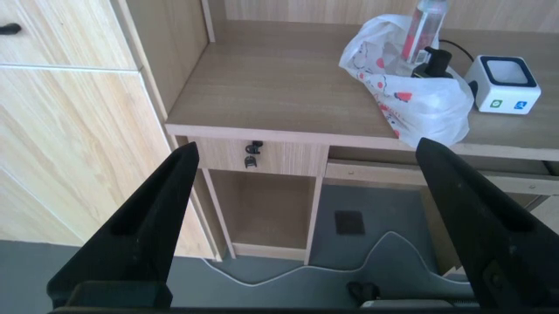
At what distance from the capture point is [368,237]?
1096 millimetres

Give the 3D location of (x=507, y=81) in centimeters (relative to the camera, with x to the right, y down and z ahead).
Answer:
(44.5, -16.2, 54.9)

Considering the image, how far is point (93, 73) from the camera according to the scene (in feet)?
1.517

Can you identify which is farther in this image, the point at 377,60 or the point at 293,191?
the point at 293,191

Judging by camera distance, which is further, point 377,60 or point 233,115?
point 377,60

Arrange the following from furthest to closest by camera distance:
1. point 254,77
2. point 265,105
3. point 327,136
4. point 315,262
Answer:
point 315,262
point 254,77
point 265,105
point 327,136

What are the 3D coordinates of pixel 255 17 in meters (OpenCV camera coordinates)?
(-0.067, -0.420, 0.805)

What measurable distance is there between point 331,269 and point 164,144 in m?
0.746

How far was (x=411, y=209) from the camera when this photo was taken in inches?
45.94

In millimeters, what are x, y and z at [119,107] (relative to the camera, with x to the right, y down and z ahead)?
(-289, -103, 512)

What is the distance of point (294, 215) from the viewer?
1.032 metres

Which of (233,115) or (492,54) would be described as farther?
(492,54)

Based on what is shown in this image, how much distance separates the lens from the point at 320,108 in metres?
0.573

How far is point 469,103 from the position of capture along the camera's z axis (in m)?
0.500

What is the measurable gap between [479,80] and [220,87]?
534 mm

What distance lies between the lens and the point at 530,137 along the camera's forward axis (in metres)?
0.534

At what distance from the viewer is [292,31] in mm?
773

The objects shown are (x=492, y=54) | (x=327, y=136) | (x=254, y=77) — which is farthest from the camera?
(x=492, y=54)

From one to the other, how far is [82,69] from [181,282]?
0.788 meters

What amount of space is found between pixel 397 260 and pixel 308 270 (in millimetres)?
331

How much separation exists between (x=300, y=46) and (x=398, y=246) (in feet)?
2.655

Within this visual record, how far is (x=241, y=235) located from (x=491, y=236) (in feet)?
3.119

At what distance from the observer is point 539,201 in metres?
0.658
